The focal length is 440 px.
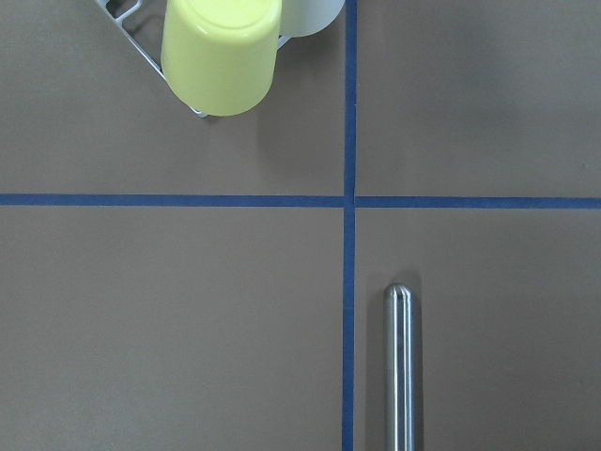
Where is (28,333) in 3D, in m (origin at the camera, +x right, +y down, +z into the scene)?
(-0.238, 0.092, 0.381)

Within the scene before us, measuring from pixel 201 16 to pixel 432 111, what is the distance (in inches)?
9.00

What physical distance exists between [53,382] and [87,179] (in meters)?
0.180

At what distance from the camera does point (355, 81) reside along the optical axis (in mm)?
380

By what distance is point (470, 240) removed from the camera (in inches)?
15.07

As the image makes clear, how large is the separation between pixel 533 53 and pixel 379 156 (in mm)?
162

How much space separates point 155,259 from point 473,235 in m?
0.279

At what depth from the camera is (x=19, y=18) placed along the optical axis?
0.378m

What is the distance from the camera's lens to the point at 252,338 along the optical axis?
0.383 m

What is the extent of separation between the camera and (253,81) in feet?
0.881

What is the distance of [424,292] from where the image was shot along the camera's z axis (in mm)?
383

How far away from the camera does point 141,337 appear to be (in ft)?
1.253

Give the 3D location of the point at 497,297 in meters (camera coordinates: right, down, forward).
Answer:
(0.172, 0.061, 0.383)

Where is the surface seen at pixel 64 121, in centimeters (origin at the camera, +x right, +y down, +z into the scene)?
(-20.6, -9.3, 37.9)

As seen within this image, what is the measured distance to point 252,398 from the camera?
0.383 meters

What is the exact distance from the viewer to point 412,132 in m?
0.381

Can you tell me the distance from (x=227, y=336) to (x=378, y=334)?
0.435 feet

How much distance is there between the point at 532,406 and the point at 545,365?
0.037 m
